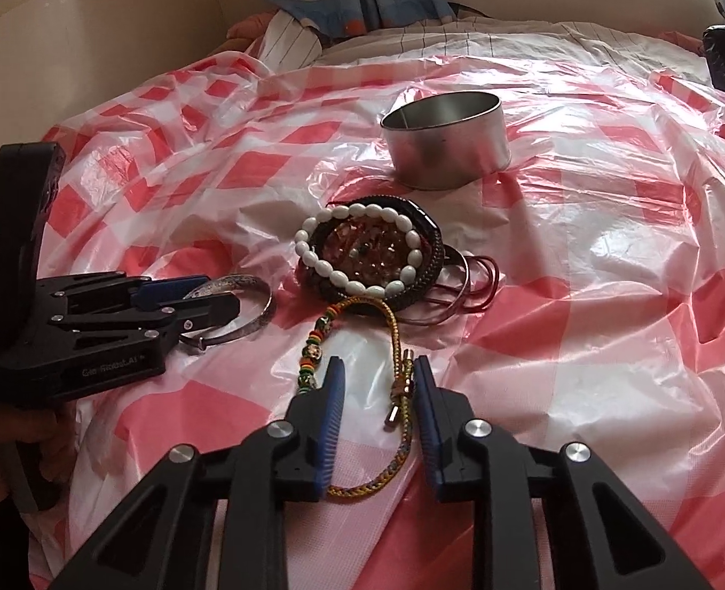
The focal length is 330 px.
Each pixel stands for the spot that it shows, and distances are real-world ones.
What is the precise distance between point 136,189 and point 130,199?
0.93 inches

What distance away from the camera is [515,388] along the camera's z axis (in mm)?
106

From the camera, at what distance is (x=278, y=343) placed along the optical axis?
0.160 meters

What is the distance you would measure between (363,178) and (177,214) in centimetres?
17.8

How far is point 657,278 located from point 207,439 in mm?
214

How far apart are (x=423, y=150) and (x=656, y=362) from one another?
0.619ft

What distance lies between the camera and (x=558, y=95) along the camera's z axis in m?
0.293

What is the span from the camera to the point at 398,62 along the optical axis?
1.485 feet

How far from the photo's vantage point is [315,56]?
27.48 inches

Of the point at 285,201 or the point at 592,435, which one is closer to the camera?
the point at 592,435

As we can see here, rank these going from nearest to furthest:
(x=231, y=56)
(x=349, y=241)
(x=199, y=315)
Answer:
1. (x=199, y=315)
2. (x=349, y=241)
3. (x=231, y=56)

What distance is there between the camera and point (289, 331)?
167 mm

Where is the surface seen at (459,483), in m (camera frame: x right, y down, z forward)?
(0.022, 0.044, 0.065)

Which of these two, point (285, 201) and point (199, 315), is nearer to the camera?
point (199, 315)

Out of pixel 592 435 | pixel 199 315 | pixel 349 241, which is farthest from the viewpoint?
pixel 349 241

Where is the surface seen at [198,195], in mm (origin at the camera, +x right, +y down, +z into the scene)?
(-154, -91, 269)

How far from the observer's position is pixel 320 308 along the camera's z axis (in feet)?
0.571

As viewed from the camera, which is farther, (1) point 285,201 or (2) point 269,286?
(1) point 285,201

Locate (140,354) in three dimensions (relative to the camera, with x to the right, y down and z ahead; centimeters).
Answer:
(-9.0, 2.4, 10.9)

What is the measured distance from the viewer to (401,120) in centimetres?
25.6

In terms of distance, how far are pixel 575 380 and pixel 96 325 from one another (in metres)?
0.200

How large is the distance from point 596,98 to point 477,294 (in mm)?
344

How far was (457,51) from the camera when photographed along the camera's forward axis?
0.541m
